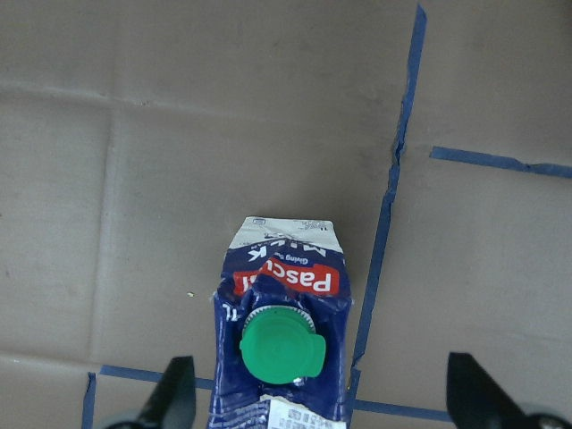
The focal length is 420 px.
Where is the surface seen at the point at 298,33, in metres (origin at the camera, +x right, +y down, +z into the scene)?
(0.009, -0.145, 0.330)

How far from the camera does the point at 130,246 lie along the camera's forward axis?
35.8cm

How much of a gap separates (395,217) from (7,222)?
33.2 centimetres

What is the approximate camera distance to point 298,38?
1.086 feet

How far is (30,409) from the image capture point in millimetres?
382

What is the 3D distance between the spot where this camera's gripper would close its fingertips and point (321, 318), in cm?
2.4

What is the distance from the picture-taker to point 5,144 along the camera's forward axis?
1.129 ft

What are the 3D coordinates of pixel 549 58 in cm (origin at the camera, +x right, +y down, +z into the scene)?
(21.1, -12.7, 33.3)

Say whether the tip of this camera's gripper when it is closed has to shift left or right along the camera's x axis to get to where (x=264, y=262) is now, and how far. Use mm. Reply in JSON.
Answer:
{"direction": "left", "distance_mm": 24}

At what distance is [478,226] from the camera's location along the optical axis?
1.164 ft

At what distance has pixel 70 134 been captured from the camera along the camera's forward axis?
0.343 m

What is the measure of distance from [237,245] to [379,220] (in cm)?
14.6

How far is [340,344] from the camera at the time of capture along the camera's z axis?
0.179 metres

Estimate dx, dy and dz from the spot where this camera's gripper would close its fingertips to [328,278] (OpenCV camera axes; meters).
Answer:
(0.007, -0.028, 0.036)

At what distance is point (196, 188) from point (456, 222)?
0.223m

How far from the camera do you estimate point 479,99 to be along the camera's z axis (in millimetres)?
338

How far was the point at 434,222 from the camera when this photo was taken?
35.4cm

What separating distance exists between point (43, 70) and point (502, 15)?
371mm

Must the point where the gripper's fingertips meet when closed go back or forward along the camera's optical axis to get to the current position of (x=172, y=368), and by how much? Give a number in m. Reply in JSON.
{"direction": "back", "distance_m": 0.025}

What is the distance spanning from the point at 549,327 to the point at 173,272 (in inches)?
13.26

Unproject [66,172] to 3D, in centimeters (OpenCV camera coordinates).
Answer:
(-18.5, -3.6, 34.8)

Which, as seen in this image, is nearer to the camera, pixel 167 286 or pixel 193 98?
pixel 193 98

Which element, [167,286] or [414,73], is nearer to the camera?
[414,73]

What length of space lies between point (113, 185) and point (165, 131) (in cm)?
6.4
